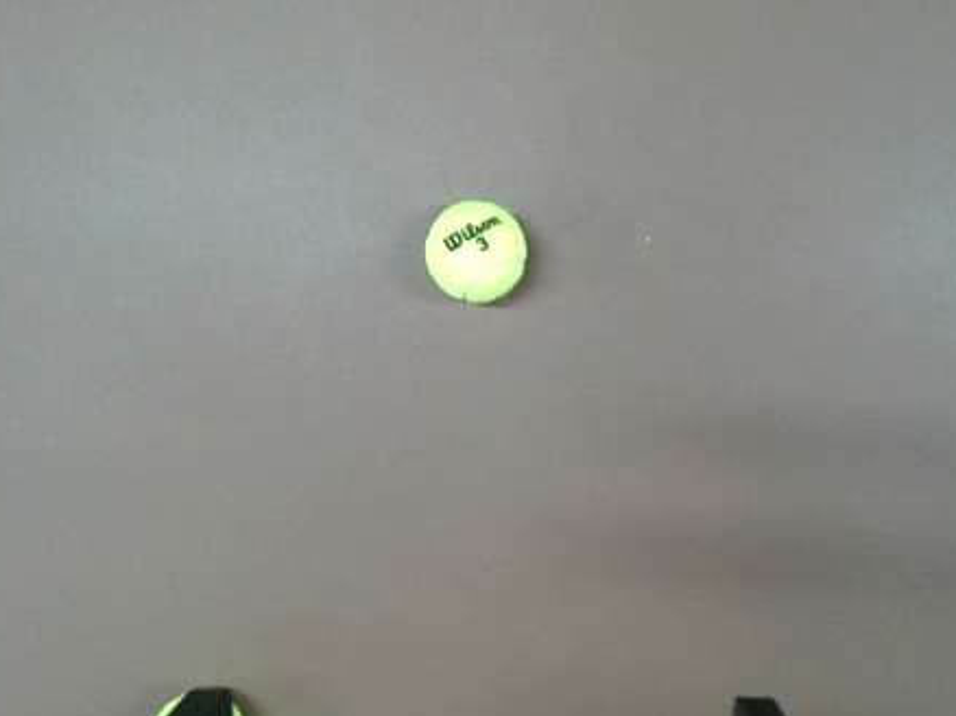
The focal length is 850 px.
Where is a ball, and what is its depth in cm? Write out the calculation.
Location: (476, 252)
Endpoints: (475, 199), (475, 304)
Size in the image = 304 − 199 = 105 px
True size ≈ 6.9 cm
Depth = focal length × true size / size in the image = 850 × 6.9 / 105 = 55.9 cm
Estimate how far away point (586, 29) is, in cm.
59.1
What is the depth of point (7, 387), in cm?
63.0
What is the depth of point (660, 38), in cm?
59.1
